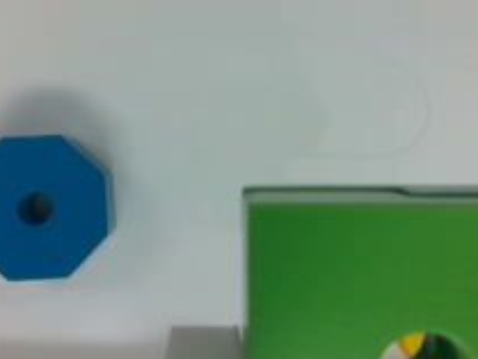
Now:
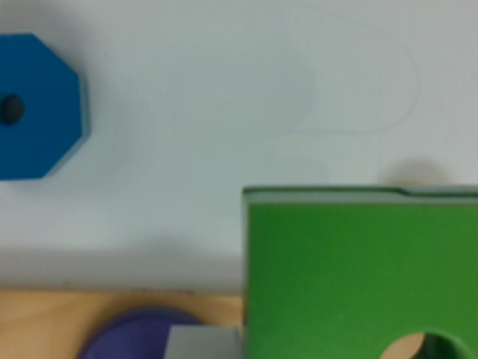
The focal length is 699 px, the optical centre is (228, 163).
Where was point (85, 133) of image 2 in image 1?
[111, 228]
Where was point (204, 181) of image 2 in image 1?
[228, 272]
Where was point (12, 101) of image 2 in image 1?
[39, 200]
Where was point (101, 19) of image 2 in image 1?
[125, 116]
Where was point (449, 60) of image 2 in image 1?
[467, 148]
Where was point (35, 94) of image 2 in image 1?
[62, 194]
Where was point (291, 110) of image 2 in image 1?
hidden
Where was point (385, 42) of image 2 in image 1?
[403, 131]
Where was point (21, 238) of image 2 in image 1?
[48, 332]
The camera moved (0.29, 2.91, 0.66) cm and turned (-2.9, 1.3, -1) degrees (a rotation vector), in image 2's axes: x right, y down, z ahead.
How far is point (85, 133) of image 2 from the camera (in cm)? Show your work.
In image 1: (111, 228)
Lens distortion: small
Without the rotation = (111, 228) rotated by (2.9, -1.3, 1) degrees = (94, 190)
Disparity in y = 190 - 133 = 57 px
Pixels from centre = 190 - 163 = 27 px
Depth = (focal length × move down - pixels from centre × move ahead) / disparity = (699 × 2.91 - 27 × 0.66) / 57 = (2034.09 - 17.82) / 57 = 2016.27 / 57 = 35.4 cm
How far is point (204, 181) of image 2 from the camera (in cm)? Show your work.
In image 1: (228, 272)
Lens distortion: small
Without the rotation = (228, 272) rotated by (2.9, -1.3, 1) degrees = (211, 236)
Disparity in y = 236 - 181 = 55 px
Pixels from centre = 236 - 163 = 73 px
Depth = (focal length × move down - pixels from centre × move ahead) / disparity = (699 × 2.91 - 73 × 0.66) / 55 = (2034.09 - 48.18) / 55 = 1985.91 / 55 = 36.1 cm
